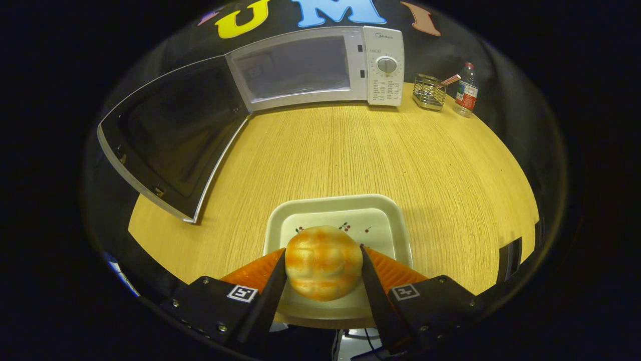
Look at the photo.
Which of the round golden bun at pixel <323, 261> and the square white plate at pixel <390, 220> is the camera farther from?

square white plate

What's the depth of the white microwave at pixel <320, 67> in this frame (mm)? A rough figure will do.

286

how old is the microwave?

i can't tell how old the microwave is from a photo.

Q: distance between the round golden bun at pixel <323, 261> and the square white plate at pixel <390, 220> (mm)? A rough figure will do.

108

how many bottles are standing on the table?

there's one bottle on the table.

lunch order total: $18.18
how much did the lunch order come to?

$18.18

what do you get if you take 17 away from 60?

43

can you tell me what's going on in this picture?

a gripper is holding a round, bread-like thing over a pale tray on a wooden table, with an open white microwave, a wire holder and a bottle further back.

